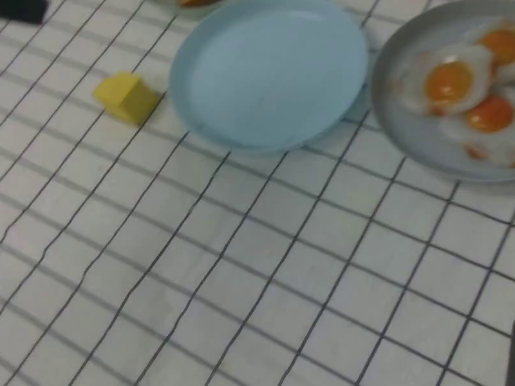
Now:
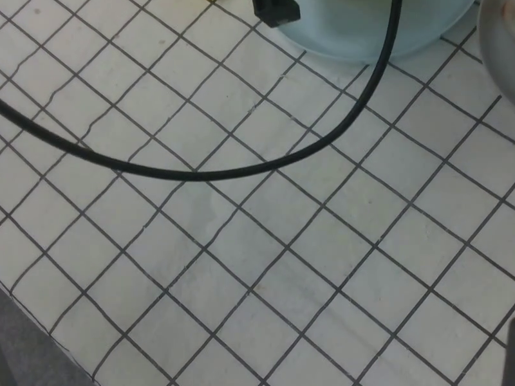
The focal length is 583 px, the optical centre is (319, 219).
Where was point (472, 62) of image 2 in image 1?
[374, 134]
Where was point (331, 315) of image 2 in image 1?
[295, 378]
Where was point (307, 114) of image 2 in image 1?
[241, 203]
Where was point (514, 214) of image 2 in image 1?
[440, 254]
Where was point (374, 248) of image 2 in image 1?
[324, 308]
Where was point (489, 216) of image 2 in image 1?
[420, 260]
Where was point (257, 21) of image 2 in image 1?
[184, 133]
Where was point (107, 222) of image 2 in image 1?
[71, 332]
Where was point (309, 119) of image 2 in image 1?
[244, 206]
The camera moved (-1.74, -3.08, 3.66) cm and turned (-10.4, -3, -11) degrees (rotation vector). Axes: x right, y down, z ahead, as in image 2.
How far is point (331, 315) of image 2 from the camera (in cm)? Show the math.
In image 1: (295, 378)
Lens distortion: small
Corrected for the turn = (295, 378) rotated by (10.4, 3, 11) degrees = (307, 265)
Parallax in y = 265 - 315 = -50 px
Pixels from centre = 265 - 219 = 46 px
Depth = (focal length * move down - pixels from centre * move ahead) / parallax = (583 * (-3.08) - 46 * 3.66) / (-50) = (-1795.64 - 168.36) / (-50) = -1964 / (-50) = 39.3 cm
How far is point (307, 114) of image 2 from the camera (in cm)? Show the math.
In image 1: (241, 203)
Lens distortion: small
Corrected for the turn = (241, 203) rotated by (10.4, 3, 11) degrees = (285, 84)
Parallax in y = 84 - 114 = -30 px
Pixels from centre = 84 - 219 = -135 px
Depth = (focal length * move down - pixels from centre * move ahead) / parallax = (583 * (-3.08) - (-135) * 3.66) / (-30) = (-1795.64 - (-494.1)) / (-30) = -1301.54 / (-30) = 43.4 cm
